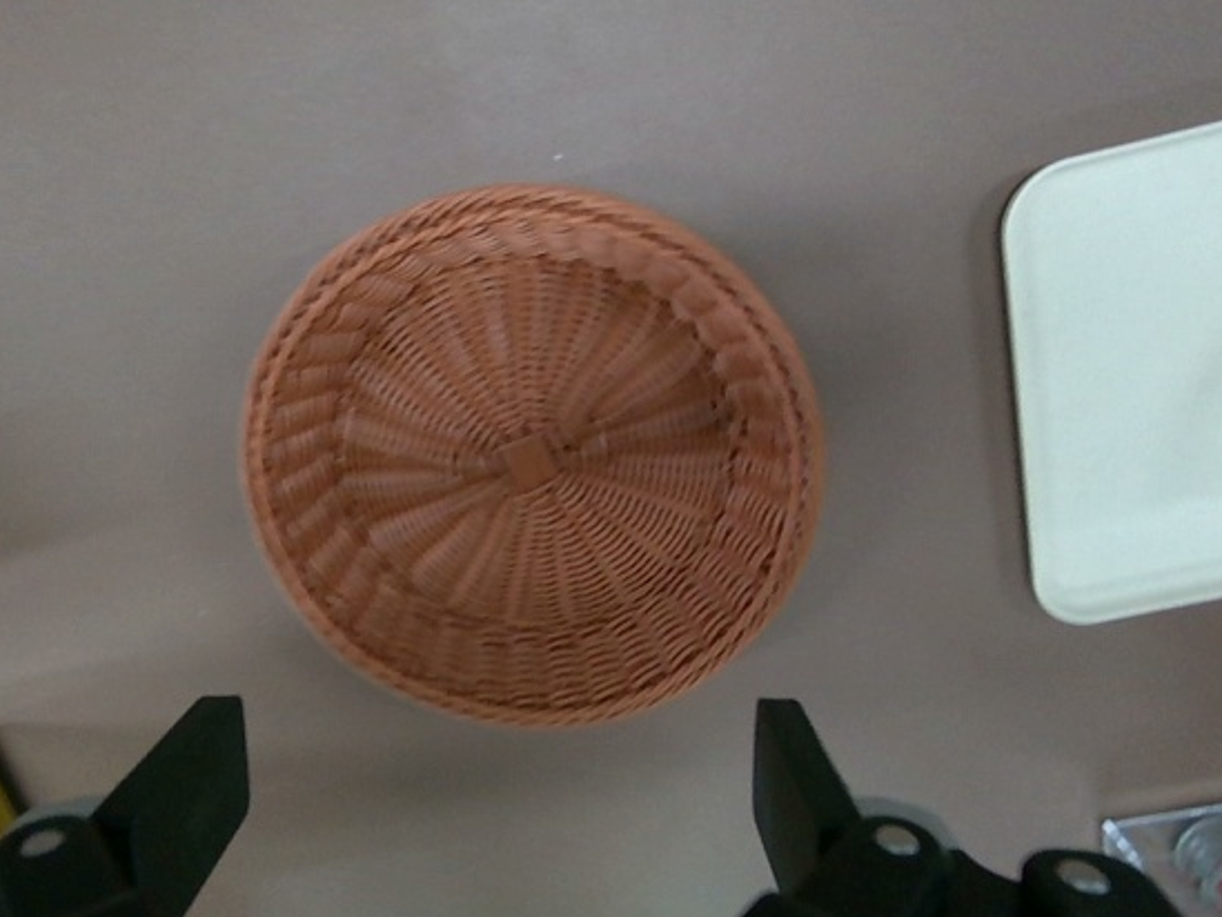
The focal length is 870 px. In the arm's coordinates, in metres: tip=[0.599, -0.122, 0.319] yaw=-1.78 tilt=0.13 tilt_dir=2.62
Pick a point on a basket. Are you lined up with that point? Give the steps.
Basket: pixel (533, 432)
Where the gripper would land: (567, 368)
Gap right in the image ≈ -0.019 m
Gap up in the image ≈ -0.036 m
Image right, in the arm's axes = (cos(yaw), sin(yaw)) = (cos(-1.78), sin(-1.78)) = (-0.208, -0.978)
Image up, in the arm's axes = (-sin(yaw), cos(yaw)) = (0.978, -0.208)
Move = gap right · image right + gap up · image up = -0.019 · (-0.208, -0.978) + (-0.036) · (0.978, -0.208) = (-0.031, 0.026) m
Goal = tip + move = (0.599, -0.122) + (-0.031, 0.026) = (0.568, -0.096) m
Distance to move = √((-0.031)² + 0.026²) = 0.040 m
Lined up (within 0.02 m)? 0.040 ≥ 0.02, so no
